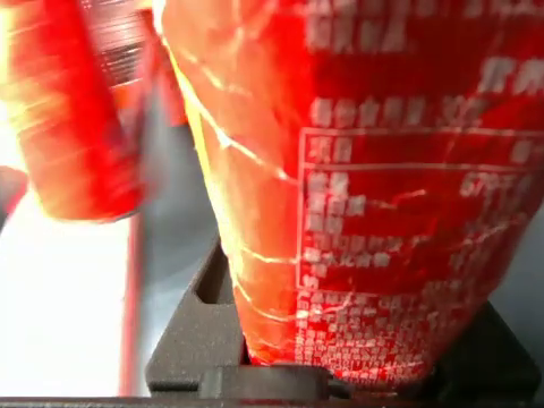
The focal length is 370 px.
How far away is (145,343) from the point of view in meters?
0.212

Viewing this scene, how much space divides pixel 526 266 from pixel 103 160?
0.789 feet

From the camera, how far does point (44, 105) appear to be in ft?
0.556

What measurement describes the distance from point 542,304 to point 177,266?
215mm

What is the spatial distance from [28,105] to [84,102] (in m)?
0.022

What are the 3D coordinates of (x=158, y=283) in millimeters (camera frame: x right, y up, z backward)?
(-71, -50, -239)

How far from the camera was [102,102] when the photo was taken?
0.179 metres

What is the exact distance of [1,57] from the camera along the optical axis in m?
0.157

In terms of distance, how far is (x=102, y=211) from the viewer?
0.200 metres

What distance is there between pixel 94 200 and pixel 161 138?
0.165 m

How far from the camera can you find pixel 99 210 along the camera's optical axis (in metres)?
0.199

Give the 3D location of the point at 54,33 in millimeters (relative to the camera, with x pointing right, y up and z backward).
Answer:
(-89, 70, -157)

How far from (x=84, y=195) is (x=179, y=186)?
0.110 meters

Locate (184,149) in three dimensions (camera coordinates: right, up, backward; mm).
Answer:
(-78, 49, -336)

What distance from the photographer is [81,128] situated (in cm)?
17.9

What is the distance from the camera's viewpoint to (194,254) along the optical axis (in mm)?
251

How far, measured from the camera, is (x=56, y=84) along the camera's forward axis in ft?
0.546
